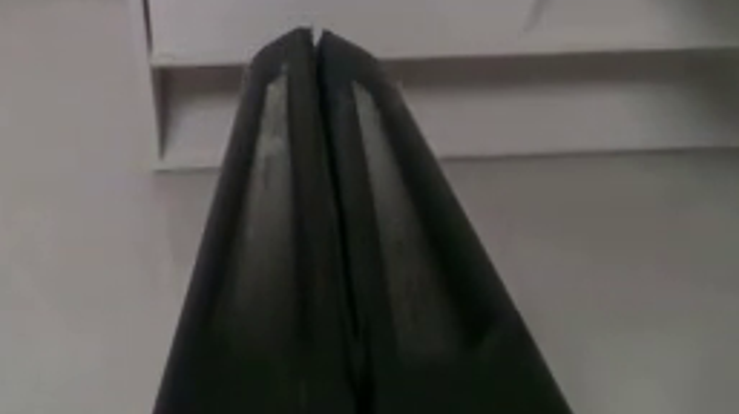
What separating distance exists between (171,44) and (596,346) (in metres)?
0.32

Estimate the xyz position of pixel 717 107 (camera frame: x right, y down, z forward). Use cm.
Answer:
(24.2, -7.2, 70.3)

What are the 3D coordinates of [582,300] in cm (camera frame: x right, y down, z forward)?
(13.0, 5.8, 63.2)

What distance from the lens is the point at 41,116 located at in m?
0.63

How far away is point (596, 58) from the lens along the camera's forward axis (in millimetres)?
685

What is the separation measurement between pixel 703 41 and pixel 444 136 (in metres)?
0.17

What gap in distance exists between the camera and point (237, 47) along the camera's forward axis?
51.3 cm

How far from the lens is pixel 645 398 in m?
0.61

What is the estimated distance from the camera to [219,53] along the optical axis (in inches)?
20.27

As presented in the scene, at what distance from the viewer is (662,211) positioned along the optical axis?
2.214 ft

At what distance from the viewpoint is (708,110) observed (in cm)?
70.2

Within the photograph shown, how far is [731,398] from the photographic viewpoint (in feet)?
2.02

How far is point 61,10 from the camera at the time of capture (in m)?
0.67

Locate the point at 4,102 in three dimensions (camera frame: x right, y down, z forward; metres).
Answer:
(-0.257, -0.072, 0.625)
